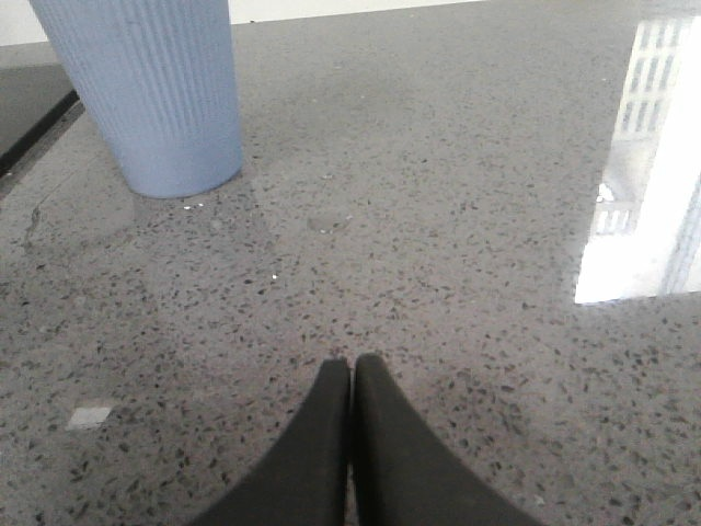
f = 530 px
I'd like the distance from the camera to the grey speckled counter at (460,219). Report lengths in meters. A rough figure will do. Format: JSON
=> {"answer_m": 0.23}
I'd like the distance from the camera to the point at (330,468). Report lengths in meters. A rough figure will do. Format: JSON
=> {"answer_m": 0.07}
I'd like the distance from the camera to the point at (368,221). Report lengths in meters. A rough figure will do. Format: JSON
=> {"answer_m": 0.23}
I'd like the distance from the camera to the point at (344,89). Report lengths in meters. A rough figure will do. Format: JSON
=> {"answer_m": 0.36}
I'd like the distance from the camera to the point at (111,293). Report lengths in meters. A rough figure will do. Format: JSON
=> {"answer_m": 0.20}
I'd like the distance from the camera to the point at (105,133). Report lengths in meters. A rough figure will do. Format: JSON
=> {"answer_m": 0.24}
